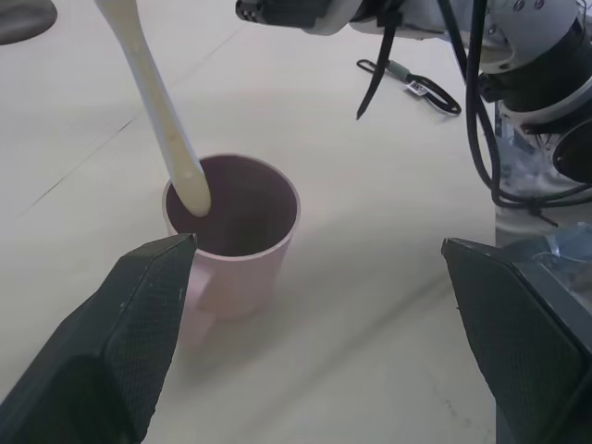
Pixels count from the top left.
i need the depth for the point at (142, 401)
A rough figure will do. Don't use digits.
Seven centimetres
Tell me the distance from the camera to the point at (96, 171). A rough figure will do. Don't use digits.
Thirty-three centimetres
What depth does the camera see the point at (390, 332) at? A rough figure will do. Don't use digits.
Twenty-seven centimetres
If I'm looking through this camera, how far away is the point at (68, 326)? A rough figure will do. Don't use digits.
Six centimetres
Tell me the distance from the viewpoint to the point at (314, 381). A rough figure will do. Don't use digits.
Twenty-four centimetres
